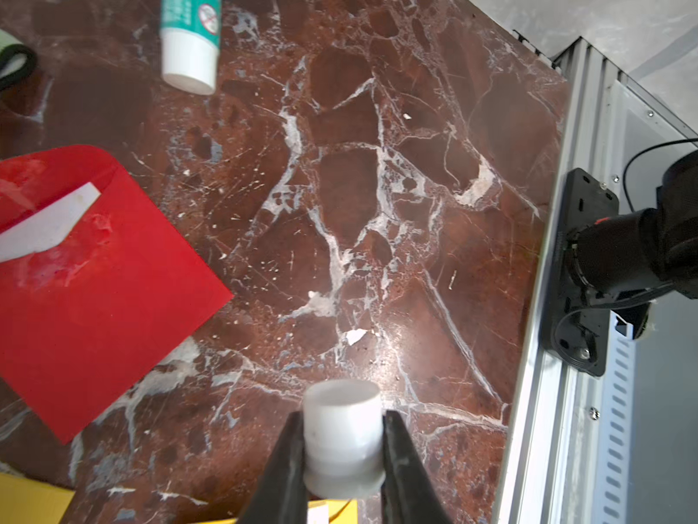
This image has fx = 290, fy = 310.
In this photo, of the surface at (369,181) and the surface at (611,125), the more distant one is the surface at (611,125).
Of the surface at (603,411) and the surface at (611,134), the more remote from the camera is the surface at (611,134).
Seen from the camera, the surface at (652,175) lies at a depth of 15.5 in.
In the real scene, the surface at (421,326) and the surface at (652,175) are separated by 16.2 in, point to point.
